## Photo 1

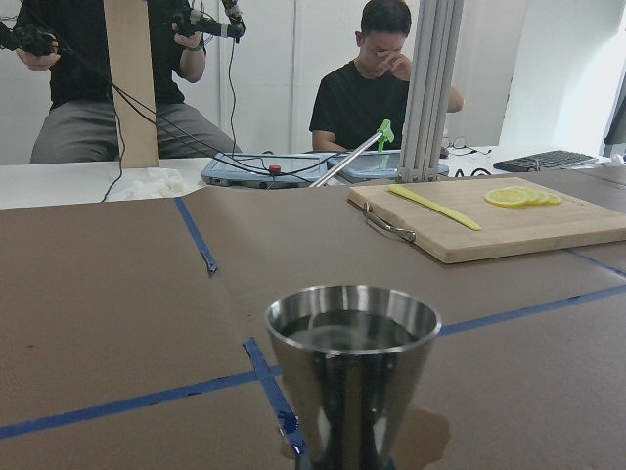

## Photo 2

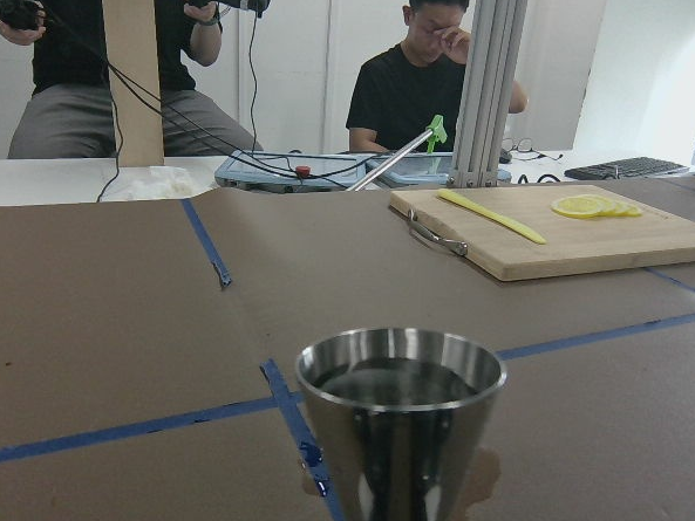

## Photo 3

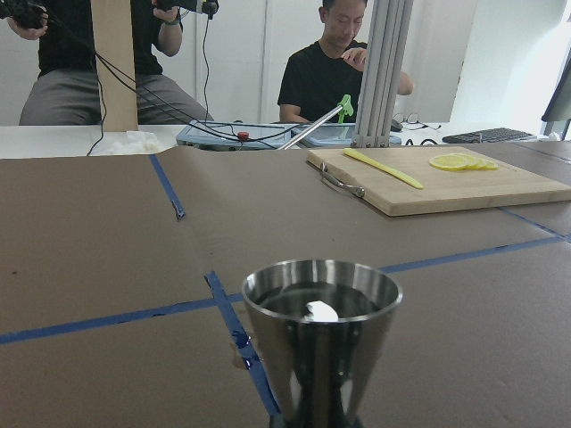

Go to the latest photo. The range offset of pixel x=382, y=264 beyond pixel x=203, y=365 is 13.2 centimetres.
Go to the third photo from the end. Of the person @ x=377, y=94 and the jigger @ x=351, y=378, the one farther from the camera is the person.
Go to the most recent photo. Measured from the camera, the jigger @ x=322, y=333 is 10.8 centimetres away.
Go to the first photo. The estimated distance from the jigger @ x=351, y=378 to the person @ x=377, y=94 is 183.1 centimetres.
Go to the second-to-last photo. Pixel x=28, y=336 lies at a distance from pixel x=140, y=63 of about 91.0 centimetres.
